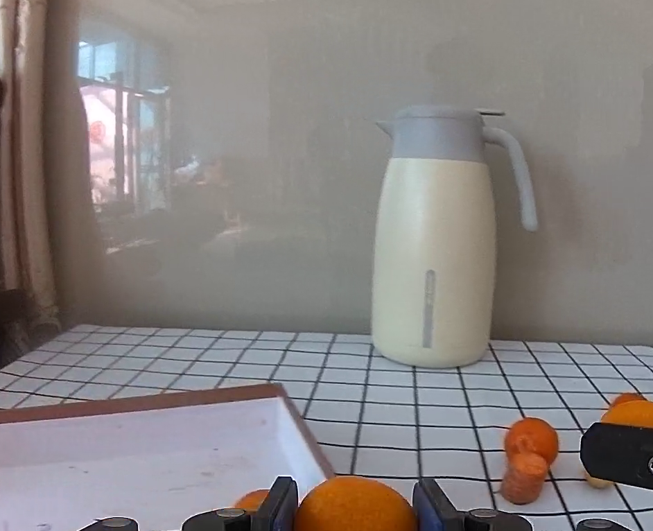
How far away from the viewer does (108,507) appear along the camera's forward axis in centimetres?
27.6

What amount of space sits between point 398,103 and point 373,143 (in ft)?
0.196

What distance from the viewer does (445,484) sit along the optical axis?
1.023ft

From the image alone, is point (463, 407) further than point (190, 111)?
No

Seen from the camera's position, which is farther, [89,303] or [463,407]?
[89,303]

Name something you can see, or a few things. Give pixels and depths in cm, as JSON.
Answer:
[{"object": "carrot stub", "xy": [524, 475], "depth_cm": 28.3}, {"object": "shallow brown box", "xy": [298, 429], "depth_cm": 30.6}, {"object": "mandarin", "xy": [531, 439], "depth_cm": 31.1}, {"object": "cream thermal jug", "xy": [432, 248], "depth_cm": 50.0}]

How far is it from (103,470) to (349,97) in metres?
0.503

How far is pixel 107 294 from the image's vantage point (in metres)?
0.714

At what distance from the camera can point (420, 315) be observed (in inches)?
19.94

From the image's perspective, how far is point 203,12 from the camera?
25.12 inches

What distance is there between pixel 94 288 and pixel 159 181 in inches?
7.39

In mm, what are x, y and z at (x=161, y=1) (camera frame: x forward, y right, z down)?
(643, -233, -384)

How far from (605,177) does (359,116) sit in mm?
320

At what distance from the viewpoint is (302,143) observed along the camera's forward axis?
2.120 feet

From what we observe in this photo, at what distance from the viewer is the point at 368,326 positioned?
2.175 feet

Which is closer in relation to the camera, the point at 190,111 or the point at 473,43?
the point at 473,43

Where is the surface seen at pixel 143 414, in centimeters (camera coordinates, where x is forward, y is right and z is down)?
(33.8, -13.0, 10.0)

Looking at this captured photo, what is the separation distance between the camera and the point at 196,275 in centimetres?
69.0
